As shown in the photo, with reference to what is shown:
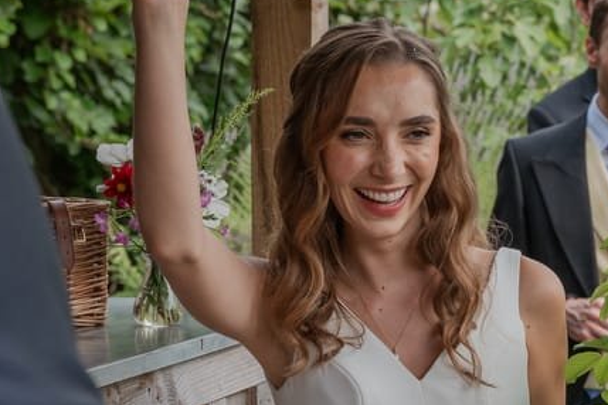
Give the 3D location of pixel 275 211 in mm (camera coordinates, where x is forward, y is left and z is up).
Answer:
(2716, 48, -16)

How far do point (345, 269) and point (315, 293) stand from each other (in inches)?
5.2

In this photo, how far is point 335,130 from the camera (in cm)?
253

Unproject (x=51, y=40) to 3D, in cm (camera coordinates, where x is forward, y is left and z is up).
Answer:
(648, 100, 64)

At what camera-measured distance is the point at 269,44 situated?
3.69 m

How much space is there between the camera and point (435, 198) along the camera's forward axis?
8.78 feet

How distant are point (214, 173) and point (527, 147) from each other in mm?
921

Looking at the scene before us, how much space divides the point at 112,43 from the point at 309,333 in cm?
425

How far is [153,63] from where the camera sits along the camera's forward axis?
6.74ft

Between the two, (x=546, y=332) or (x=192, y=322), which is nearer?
(x=546, y=332)

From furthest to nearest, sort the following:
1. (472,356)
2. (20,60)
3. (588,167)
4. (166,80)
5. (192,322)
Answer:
(20,60) > (588,167) > (192,322) > (472,356) > (166,80)

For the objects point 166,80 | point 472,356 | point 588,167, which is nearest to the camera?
point 166,80

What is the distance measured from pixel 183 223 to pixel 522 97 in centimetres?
529

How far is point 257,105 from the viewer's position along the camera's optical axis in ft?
12.3

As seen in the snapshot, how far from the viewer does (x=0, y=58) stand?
6420mm

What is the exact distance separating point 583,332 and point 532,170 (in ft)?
1.76

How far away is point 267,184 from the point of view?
12.6 feet

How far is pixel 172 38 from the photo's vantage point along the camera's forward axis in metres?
2.01

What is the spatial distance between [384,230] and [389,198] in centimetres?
5

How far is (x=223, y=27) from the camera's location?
7.46 m

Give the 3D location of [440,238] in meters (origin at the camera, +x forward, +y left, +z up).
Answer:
(2.64, -0.23, -0.06)

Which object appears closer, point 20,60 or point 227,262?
point 227,262

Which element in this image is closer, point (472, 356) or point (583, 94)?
point (472, 356)
